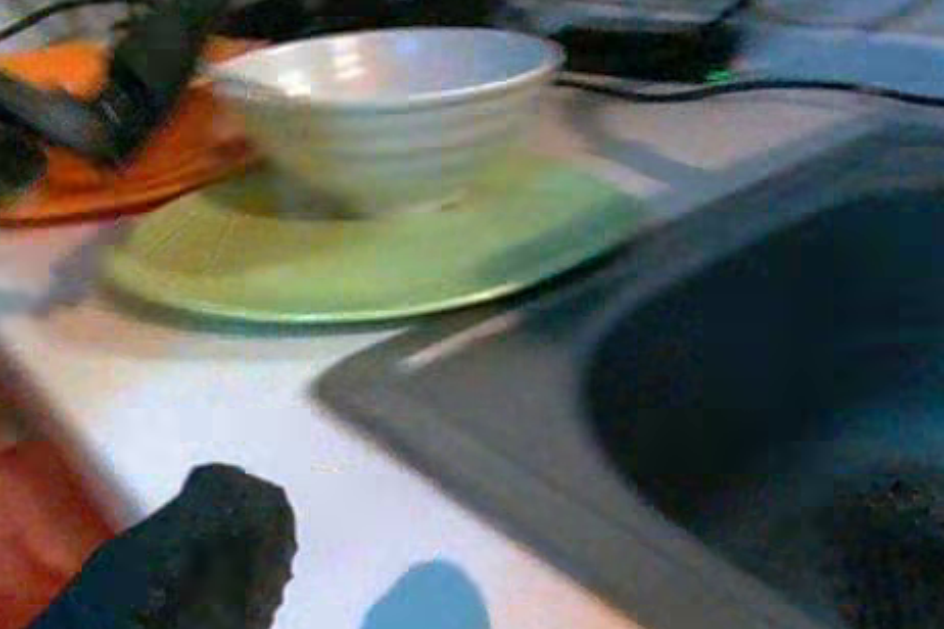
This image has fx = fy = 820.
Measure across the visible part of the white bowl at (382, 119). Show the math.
Real size: about 12.6 cm
Endpoints: (248, 134), (536, 102)
Size in the image = sqrt((536 - 248)^2 + (134 - 102)^2) = 290 px
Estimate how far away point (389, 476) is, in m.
0.235
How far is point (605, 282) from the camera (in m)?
0.332
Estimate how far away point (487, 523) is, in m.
0.216
